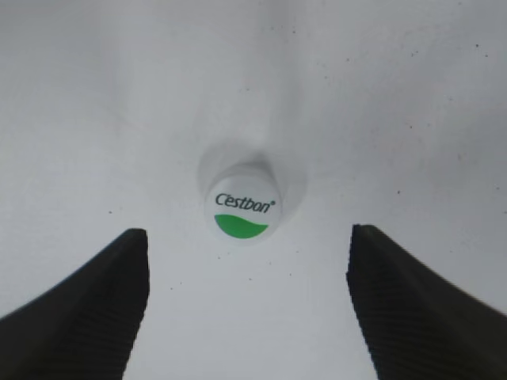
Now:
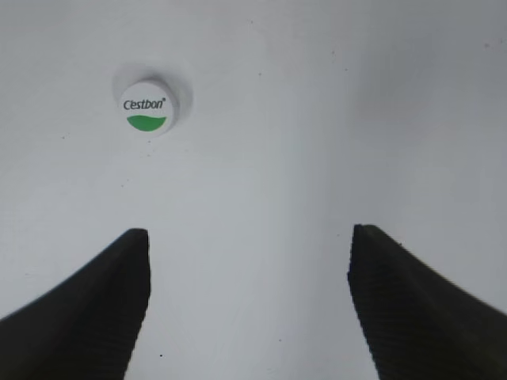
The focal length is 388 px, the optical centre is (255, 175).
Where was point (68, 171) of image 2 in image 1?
hidden
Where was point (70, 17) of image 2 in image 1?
[170, 62]
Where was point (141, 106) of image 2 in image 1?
[239, 204]
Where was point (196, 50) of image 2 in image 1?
[327, 144]
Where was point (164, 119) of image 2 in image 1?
[265, 227]
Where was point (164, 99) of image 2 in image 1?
[273, 202]
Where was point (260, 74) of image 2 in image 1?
[398, 191]
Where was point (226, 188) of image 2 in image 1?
[307, 317]
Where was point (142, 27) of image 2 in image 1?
[266, 99]
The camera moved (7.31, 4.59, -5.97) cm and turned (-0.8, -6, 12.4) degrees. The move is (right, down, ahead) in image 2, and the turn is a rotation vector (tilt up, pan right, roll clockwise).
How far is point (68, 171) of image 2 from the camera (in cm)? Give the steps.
In image 1: hidden, so can't triangulate
Depth by eye ≈ 23.3 cm
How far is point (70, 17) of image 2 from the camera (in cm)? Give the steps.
In image 1: (170, 62)
Lens distortion: small
Without the rotation = (170, 62) rotated by (0.8, 6, -12.4) degrees = (189, 75)
Shift in x = 189 - 70 = 119 px
Pixels from centre = 189 - 255 = -66 px
Depth = (focal length × move right - pixels from centre × move ahead) / shift = (388 × 7.31 - (-66) × (-5.97)) / 119 = (2836.28 - 394.02) / 119 = 2442.26 / 119 = 20.5 cm
